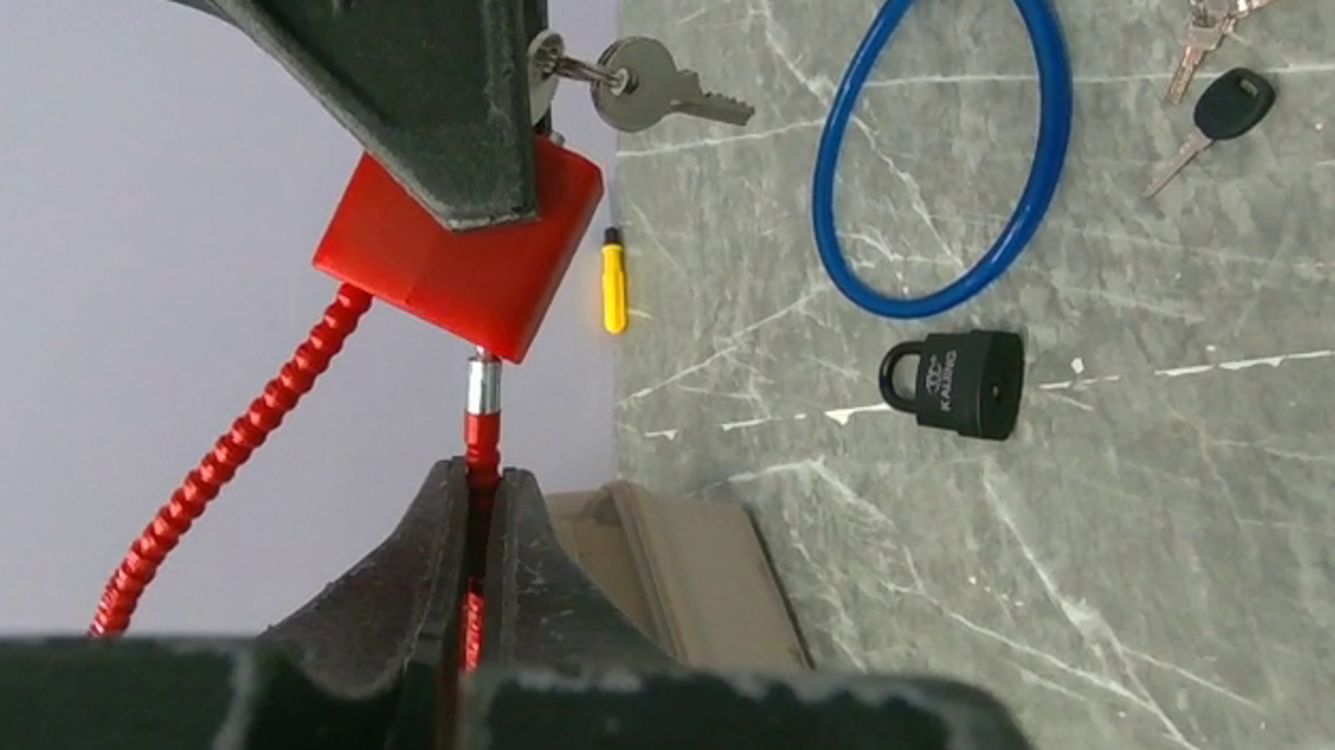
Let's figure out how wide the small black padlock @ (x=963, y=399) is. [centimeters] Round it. Approx. 5 centimeters.
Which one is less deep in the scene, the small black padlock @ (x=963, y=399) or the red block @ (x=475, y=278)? The red block.
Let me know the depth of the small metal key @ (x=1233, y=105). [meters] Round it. Approx. 0.39 meters.
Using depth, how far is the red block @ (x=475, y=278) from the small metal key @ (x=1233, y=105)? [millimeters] Approx. 423 millimeters.
